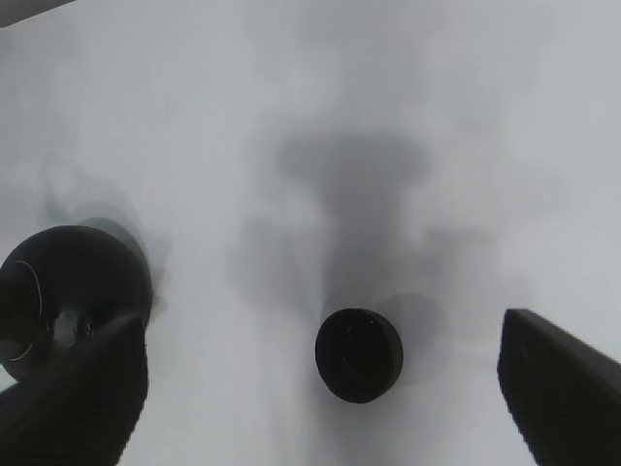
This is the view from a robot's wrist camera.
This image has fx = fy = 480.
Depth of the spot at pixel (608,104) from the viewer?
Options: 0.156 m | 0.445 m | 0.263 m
0.263 m
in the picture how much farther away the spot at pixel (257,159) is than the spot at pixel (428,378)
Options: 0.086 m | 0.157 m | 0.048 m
0.086 m
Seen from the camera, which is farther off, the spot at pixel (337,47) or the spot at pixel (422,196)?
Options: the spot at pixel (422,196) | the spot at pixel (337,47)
the spot at pixel (337,47)
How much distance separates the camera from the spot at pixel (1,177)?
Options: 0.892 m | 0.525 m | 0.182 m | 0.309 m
0.525 m
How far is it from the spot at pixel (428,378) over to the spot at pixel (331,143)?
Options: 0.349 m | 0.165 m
0.165 m
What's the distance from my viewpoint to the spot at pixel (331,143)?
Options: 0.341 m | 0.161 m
0.341 m
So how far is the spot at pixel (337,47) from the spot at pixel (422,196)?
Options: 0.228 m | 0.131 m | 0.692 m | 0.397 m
0.131 m
